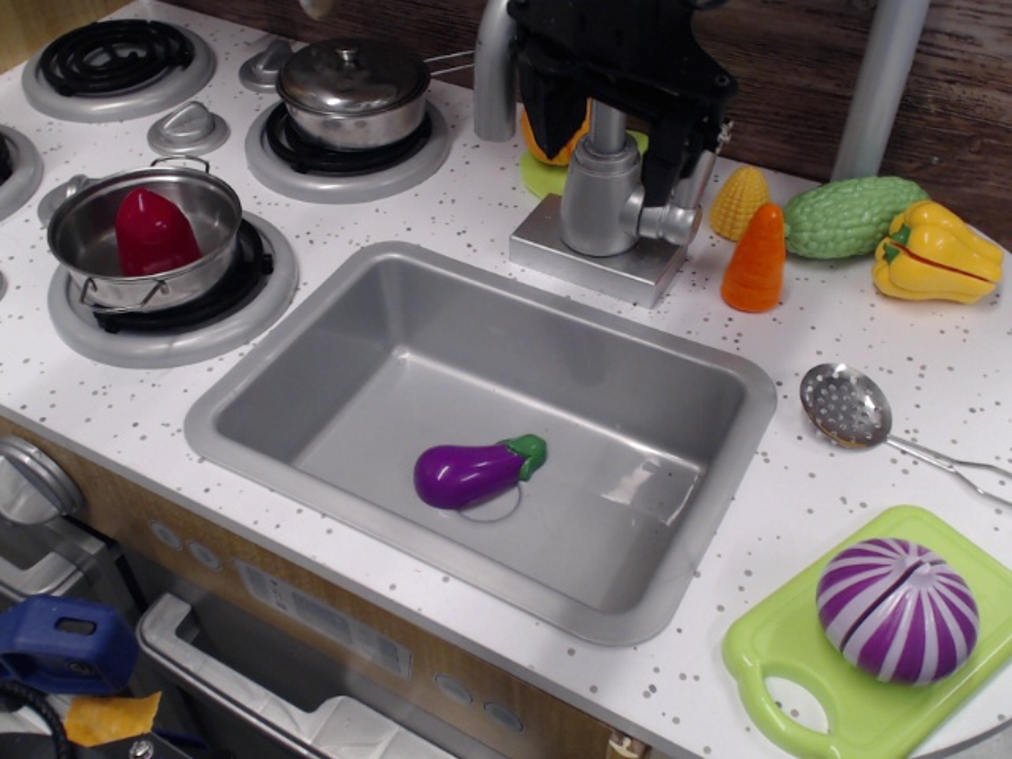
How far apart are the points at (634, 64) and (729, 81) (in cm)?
3.6
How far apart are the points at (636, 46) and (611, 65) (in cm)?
1.2
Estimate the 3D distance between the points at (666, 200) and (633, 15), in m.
0.084
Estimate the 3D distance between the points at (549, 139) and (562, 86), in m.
0.032
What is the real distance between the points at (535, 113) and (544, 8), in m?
0.042
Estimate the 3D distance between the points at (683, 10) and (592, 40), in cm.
4.4
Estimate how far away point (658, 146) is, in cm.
37.3
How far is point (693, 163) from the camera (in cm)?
40.5
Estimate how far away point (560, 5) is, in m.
0.381
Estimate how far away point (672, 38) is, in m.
0.365
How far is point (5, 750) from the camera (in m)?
0.267
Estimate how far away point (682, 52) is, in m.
0.361
